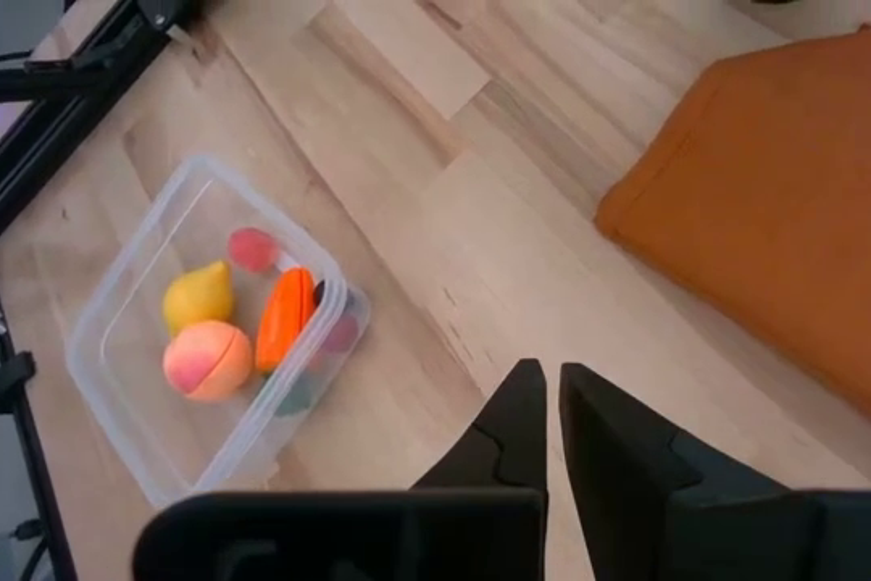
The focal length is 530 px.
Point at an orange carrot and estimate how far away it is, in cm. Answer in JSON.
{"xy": [286, 317], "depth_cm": 32.3}
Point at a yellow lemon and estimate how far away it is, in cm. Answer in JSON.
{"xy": [197, 299], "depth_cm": 35.0}
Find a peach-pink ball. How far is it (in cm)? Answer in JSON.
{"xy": [208, 359], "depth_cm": 32.7}
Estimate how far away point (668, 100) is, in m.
0.303
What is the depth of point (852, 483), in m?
0.232
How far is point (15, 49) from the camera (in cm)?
60.5
